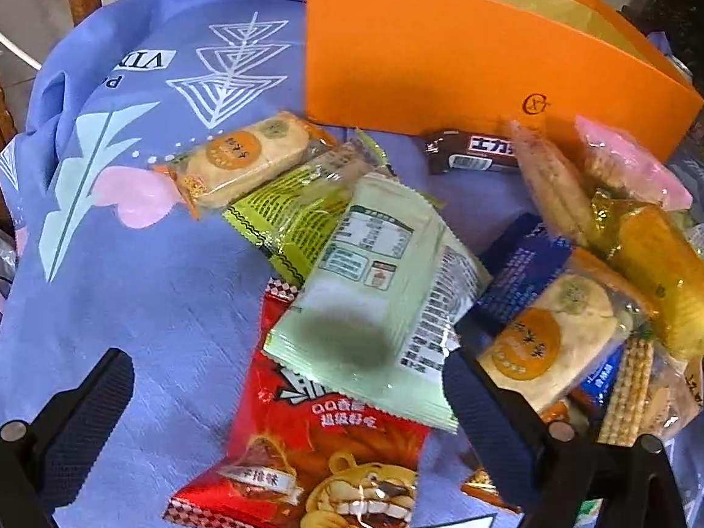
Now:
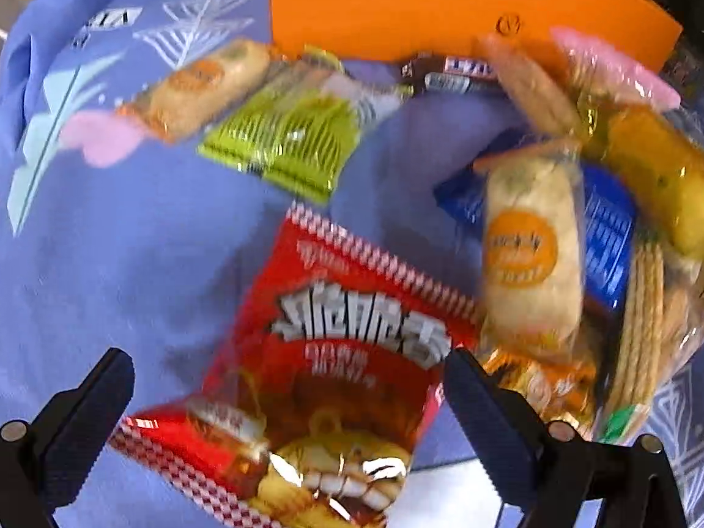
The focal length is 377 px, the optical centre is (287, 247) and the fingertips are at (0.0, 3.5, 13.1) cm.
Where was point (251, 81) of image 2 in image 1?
[288, 161]
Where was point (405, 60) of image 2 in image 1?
[431, 135]
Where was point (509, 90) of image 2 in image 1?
[527, 179]
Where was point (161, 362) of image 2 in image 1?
[192, 429]
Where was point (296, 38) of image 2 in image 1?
[329, 109]
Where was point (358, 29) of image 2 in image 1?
[389, 103]
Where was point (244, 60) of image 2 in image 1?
[283, 139]
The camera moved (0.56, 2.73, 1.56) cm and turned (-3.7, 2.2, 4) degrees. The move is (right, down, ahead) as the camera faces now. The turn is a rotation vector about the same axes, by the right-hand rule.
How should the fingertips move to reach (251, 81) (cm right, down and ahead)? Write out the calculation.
In image 1: (288, 161)
Lens distortion: too large to triangulate
Depth ≈ 20.1 cm
Right of the camera ≈ -2.1 cm
Down from the camera ≈ -9.6 cm
Offset = (right, down, depth) - fingertips = (-2.1, -9.6, 20.1) - (0.0, 3.5, 13.1) = (-2.1, -13.1, 7.0) cm
Is that point where the fingertips would close? no
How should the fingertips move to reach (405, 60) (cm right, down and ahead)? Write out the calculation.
In image 1: (431, 135)
Lens distortion: too large to triangulate
Depth ≈ 22.3 cm
Right of the camera ≈ 8.0 cm
Down from the camera ≈ -12.7 cm
Offset = (right, down, depth) - fingertips = (8.0, -12.7, 22.3) - (0.0, 3.5, 13.1) = (8.0, -16.2, 9.2) cm
Is that point where the fingertips would close? no
